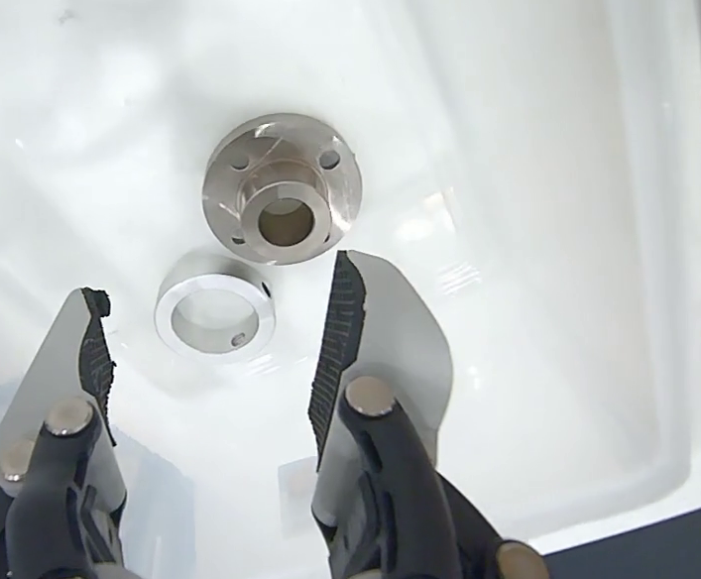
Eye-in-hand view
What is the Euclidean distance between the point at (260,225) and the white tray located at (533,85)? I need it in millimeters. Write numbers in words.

One hundred one millimetres.

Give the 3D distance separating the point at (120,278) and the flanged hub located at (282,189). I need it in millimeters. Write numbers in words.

Eighty-eight millimetres.

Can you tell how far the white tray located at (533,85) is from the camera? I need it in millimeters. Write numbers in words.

One hundred sixty-six millimetres.

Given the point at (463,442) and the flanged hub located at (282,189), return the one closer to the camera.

The flanged hub located at (282,189).

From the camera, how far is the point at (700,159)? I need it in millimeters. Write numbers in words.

One hundred ninety-five millimetres.

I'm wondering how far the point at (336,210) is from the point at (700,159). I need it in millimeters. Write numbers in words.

One hundred thirty-nine millimetres.

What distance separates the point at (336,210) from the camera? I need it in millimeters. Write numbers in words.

One hundred sixty-seven millimetres.

